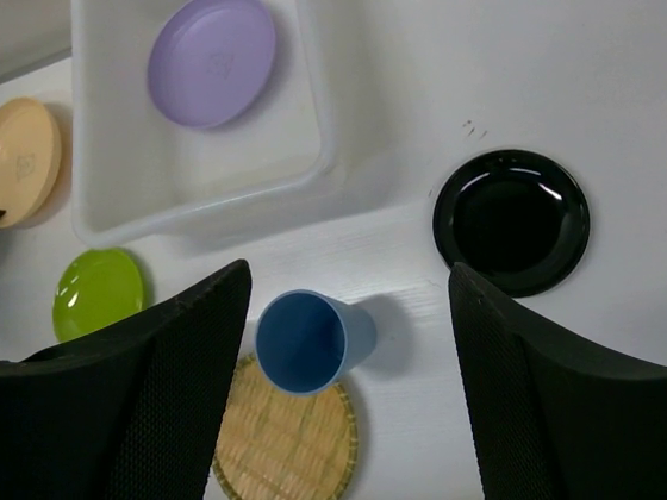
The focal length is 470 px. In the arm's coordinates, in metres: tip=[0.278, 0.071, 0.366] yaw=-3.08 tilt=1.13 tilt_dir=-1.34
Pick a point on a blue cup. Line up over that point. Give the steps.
Blue cup: pixel (312, 336)
Going straight down, the gripper lands at: (478, 304)
Error right in the image ≈ -0.165 m
Error up in the image ≈ -0.032 m
Image right, in the arm's axes = (cos(yaw), sin(yaw)) = (cos(-3.08), sin(-3.08)) = (-0.998, -0.062)
Image up, in the arm's axes = (-sin(yaw), cos(yaw)) = (0.062, -0.998)
Move = error right × image right + error up × image up = -0.165 × (-0.998, -0.062) + (-0.032) × (0.062, -0.998) = (0.163, 0.042) m
Goal = tip + move = (0.278, 0.071) + (0.163, 0.042) = (0.441, 0.113) m
Length of the move = √(0.163² + 0.042²) = 0.168 m
Lined up already (within 0.02 m)? 0.168 ≥ 0.02, so no
